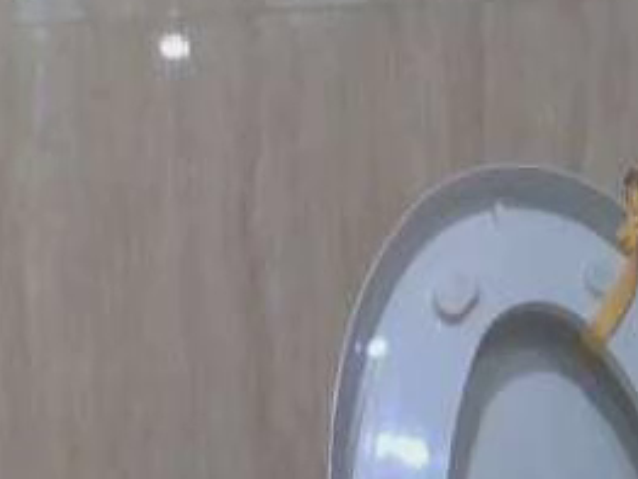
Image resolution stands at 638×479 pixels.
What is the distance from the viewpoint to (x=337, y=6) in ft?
3.407

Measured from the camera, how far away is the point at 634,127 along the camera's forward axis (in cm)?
107.9

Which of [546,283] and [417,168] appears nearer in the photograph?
[546,283]

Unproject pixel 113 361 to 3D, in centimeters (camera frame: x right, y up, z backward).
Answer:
(-26.0, -11.4, -96.5)

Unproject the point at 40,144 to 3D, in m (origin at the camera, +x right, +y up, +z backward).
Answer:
(-0.354, 0.090, -0.979)

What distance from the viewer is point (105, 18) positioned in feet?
3.292

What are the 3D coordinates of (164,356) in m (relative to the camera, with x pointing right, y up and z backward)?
(-0.196, -0.110, -0.972)

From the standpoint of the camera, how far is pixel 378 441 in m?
0.666

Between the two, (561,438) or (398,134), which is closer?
(561,438)

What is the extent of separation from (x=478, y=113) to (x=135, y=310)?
470 mm

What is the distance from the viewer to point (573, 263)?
74.2cm

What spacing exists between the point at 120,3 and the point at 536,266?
572mm

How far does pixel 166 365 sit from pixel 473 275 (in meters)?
0.417

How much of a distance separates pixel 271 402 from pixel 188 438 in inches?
4.28

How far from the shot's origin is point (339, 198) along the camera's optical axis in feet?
3.342

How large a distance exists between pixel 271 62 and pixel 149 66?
153mm

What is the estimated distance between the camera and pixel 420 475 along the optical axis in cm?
65.7

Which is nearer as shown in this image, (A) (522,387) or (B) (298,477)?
(A) (522,387)

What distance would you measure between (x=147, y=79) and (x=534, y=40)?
1.603ft

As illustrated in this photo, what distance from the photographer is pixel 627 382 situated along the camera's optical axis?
0.704 metres

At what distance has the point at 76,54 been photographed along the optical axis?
994 mm
